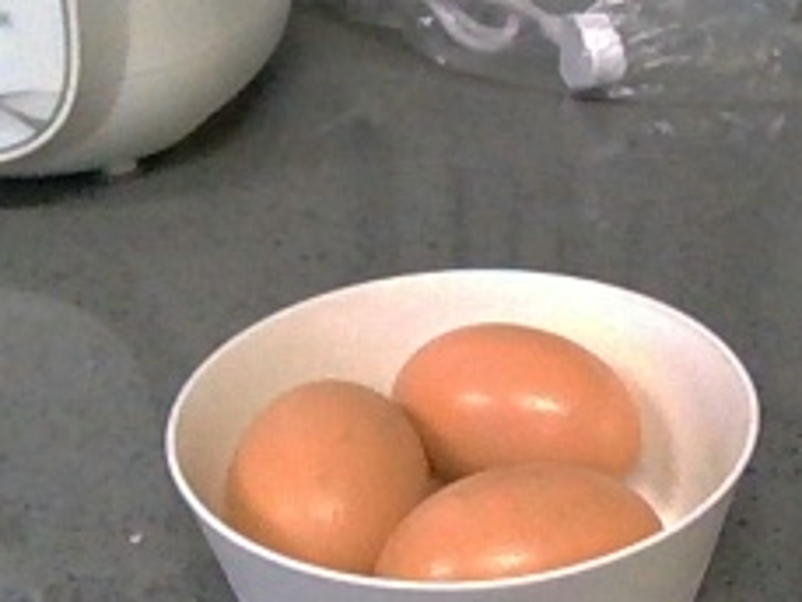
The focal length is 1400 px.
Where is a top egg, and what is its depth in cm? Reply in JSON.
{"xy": [499, 397], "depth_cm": 29.9}
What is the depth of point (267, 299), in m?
0.43
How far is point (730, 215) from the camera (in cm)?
48.0
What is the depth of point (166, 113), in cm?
49.3
